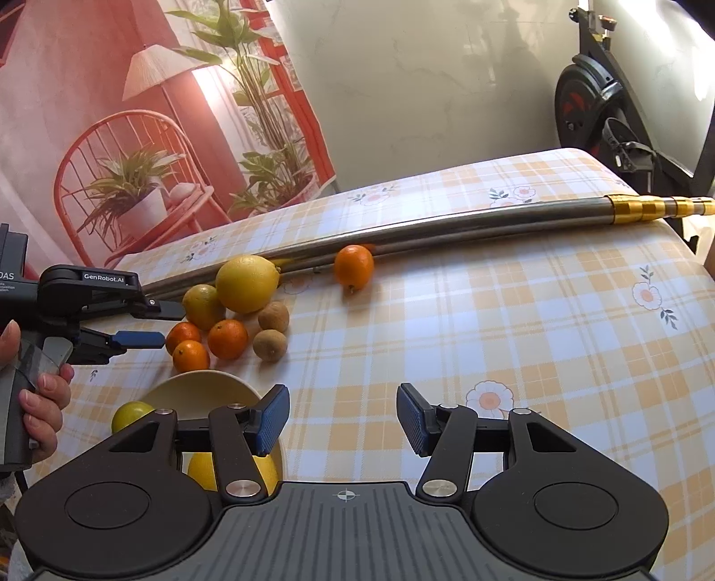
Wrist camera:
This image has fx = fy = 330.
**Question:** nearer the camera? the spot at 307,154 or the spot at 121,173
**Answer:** the spot at 121,173

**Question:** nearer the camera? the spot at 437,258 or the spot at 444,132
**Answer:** the spot at 437,258

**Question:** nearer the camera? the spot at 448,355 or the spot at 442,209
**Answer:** the spot at 448,355

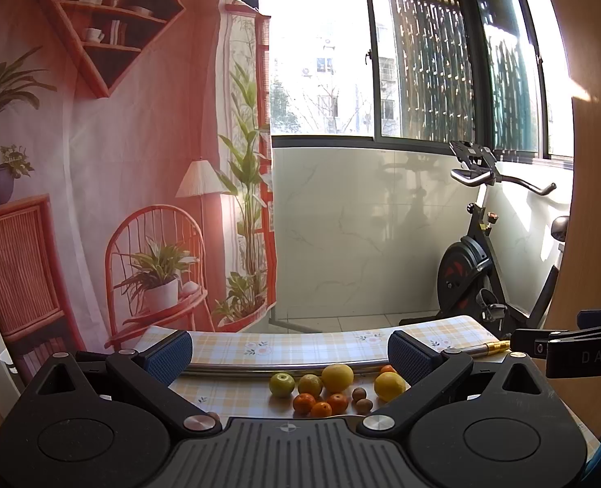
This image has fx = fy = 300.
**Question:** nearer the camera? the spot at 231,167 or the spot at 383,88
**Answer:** the spot at 231,167

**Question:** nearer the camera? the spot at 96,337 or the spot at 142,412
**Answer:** the spot at 142,412

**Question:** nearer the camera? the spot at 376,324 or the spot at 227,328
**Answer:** the spot at 227,328

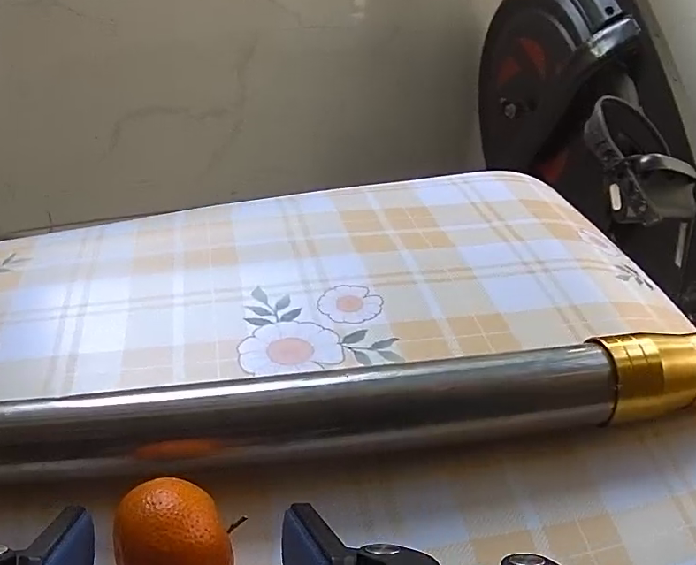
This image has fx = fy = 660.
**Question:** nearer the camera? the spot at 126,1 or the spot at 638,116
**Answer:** the spot at 638,116

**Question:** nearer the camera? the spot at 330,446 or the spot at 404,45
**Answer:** the spot at 330,446

